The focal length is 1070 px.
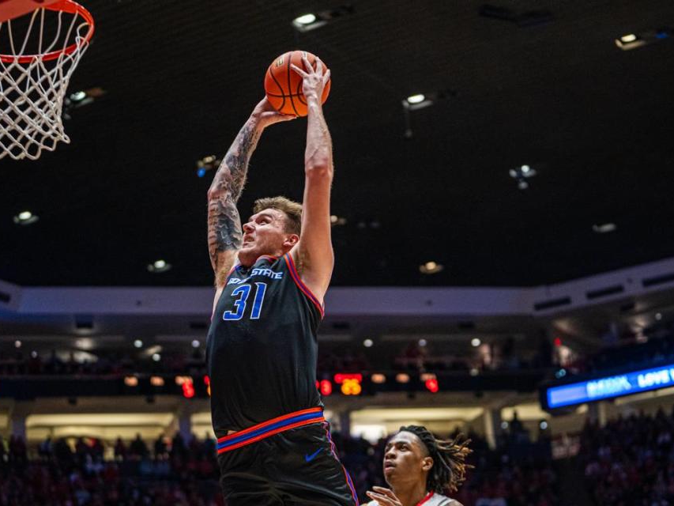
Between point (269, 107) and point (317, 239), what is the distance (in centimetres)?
116

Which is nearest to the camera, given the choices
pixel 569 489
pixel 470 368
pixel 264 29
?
pixel 264 29

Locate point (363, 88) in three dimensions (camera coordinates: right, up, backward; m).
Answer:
(0.39, 2.37, -15.53)

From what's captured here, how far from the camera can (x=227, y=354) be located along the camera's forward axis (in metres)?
3.70

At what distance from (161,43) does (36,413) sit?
63.3 ft

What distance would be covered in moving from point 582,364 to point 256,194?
12415mm

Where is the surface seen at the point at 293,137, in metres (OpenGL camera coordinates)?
(-0.69, 1.83, -16.90)

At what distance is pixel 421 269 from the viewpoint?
84.3ft

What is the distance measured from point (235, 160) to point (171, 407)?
2686cm

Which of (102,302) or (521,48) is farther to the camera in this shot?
(102,302)

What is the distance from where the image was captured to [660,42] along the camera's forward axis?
48.3ft

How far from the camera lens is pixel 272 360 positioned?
12.0 feet

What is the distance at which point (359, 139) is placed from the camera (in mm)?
17361

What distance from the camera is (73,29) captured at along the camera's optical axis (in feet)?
41.9

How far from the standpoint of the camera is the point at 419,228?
2234 centimetres

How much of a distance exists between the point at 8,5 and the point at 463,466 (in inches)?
150

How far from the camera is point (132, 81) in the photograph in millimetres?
14916

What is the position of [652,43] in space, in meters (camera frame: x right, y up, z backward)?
(4.29, 2.86, -14.61)

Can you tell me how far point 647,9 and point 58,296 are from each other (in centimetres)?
1647

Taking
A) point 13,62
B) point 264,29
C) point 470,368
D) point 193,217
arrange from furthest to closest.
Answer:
point 470,368
point 193,217
point 264,29
point 13,62

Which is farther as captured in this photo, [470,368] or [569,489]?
[470,368]

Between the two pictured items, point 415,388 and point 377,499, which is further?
point 415,388

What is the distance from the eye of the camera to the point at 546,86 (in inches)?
625
